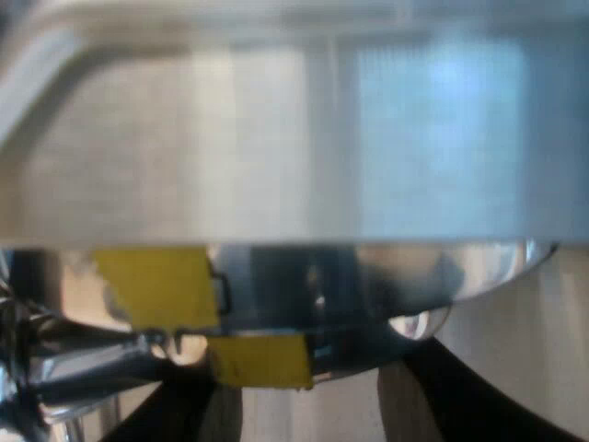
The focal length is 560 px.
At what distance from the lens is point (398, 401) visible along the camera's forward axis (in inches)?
3.75

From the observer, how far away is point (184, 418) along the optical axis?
0.075m

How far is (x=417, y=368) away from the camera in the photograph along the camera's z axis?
3.33 inches

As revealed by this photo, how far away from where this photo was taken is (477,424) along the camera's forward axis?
0.228 feet

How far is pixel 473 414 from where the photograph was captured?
0.072 meters
